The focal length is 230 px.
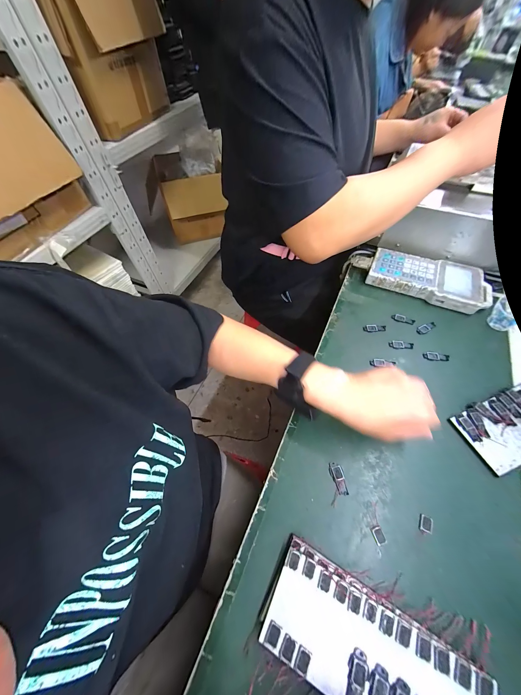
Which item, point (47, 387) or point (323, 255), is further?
point (323, 255)

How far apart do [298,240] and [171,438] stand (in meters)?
0.34

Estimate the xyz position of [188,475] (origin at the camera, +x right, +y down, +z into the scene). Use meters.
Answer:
(-0.094, 0.165, 0.302)

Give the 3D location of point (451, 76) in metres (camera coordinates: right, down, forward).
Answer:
(1.003, -1.428, 1.226)

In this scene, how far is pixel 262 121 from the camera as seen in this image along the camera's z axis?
12.73 inches

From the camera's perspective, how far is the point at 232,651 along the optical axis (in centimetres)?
23.8

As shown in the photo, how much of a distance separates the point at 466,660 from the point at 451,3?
5.106 ft

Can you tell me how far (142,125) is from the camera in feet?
2.42

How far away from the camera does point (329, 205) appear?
340 millimetres

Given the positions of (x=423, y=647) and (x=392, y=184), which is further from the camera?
(x=392, y=184)

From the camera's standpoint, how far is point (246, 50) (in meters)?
0.29

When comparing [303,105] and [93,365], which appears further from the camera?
[303,105]

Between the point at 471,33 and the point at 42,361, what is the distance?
248.7cm

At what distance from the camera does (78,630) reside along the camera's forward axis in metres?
0.18

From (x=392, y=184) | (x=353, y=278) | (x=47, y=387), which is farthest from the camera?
(x=353, y=278)

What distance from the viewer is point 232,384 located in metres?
1.16

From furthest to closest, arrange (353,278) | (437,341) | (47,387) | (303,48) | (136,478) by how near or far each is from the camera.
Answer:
(353,278), (437,341), (303,48), (136,478), (47,387)

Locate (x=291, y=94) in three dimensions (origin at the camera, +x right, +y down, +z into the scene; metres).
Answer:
(0.041, -0.330, 0.303)

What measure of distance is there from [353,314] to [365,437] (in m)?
0.23

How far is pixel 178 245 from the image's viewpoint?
135.0 centimetres

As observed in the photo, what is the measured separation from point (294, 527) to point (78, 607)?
8.44 inches

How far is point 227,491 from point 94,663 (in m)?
0.26

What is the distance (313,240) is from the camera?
372mm
